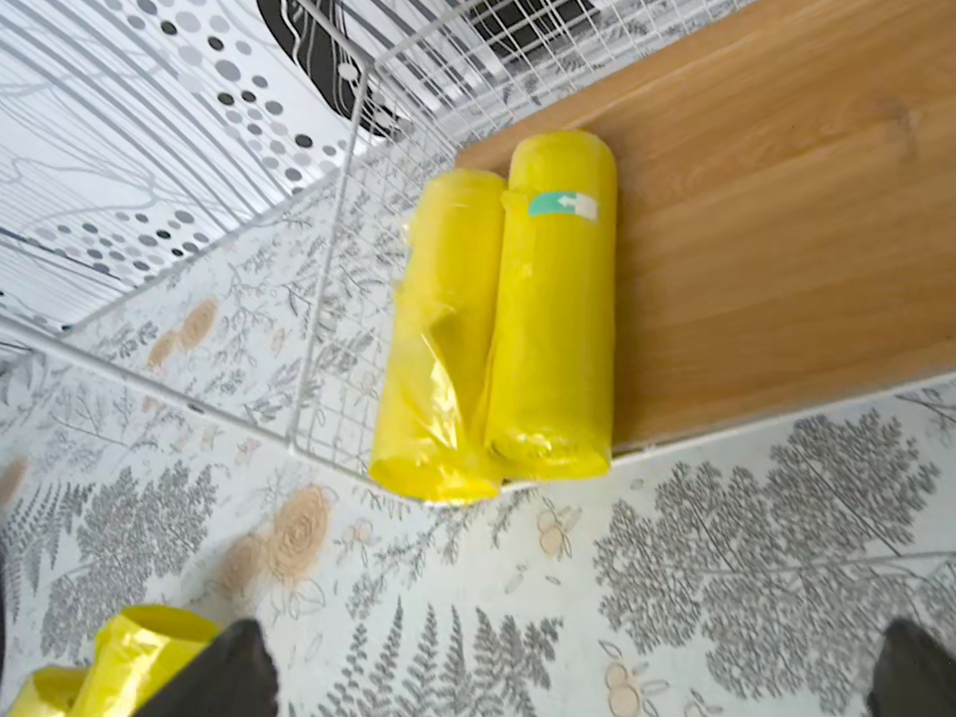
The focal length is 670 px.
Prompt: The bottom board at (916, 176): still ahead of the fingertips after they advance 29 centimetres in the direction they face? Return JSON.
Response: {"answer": false}

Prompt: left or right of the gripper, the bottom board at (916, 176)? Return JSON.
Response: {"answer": "right"}

